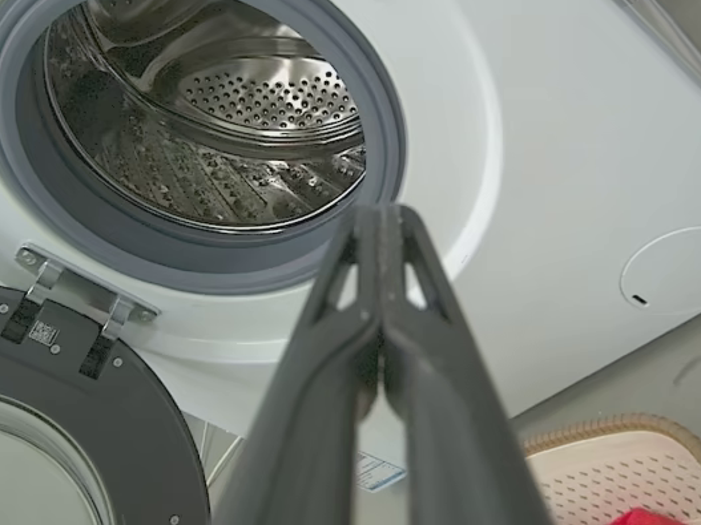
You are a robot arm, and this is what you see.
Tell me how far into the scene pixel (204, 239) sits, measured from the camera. I'd say 67.2 centimetres.
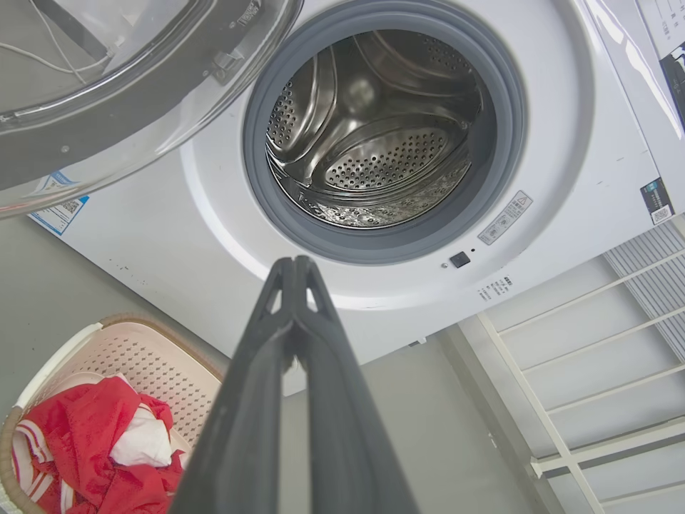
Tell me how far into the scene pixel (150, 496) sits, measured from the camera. I'd say 38.3 centimetres.
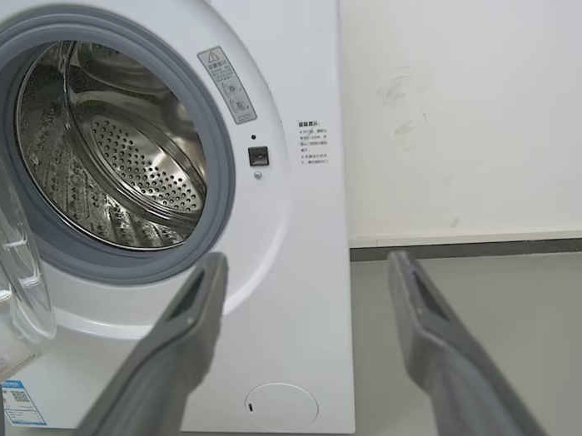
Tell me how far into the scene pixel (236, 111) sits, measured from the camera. I'd say 46.2 centimetres.
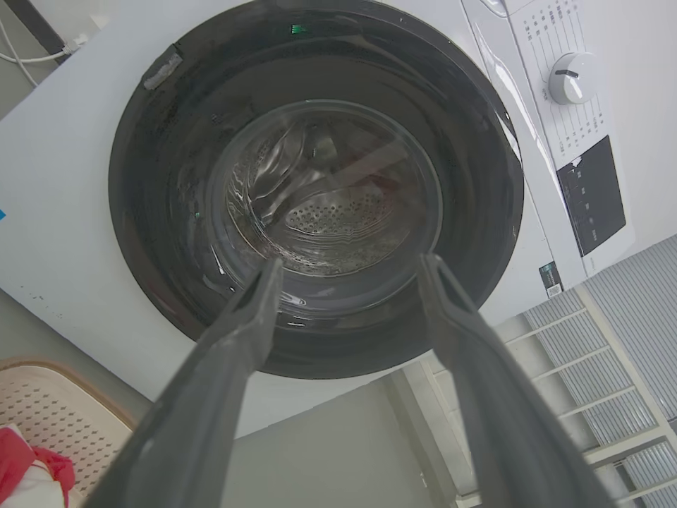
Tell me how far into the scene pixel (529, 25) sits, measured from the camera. I'd say 35.2 centimetres.
